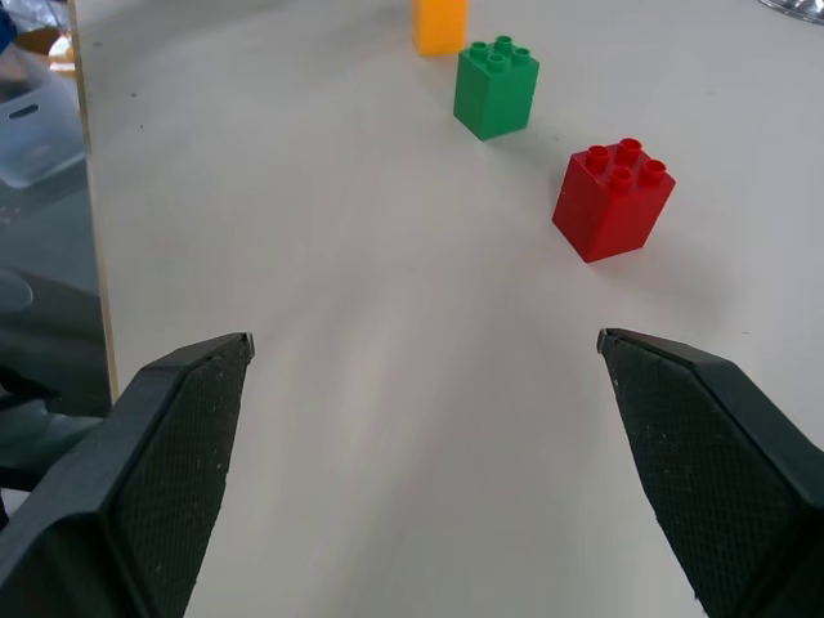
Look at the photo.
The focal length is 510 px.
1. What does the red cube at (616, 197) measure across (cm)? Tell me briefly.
Width-wise, the red cube at (616, 197) comes in at 4.4 cm.
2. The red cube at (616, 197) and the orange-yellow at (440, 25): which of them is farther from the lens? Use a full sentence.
Of the red cube at (616, 197) and the orange-yellow at (440, 25), the more distant from the viewpoint is the orange-yellow.
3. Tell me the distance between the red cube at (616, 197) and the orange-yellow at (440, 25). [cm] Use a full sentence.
The direct distance between the red cube at (616, 197) and the orange-yellow at (440, 25) works out to 20.0 cm.
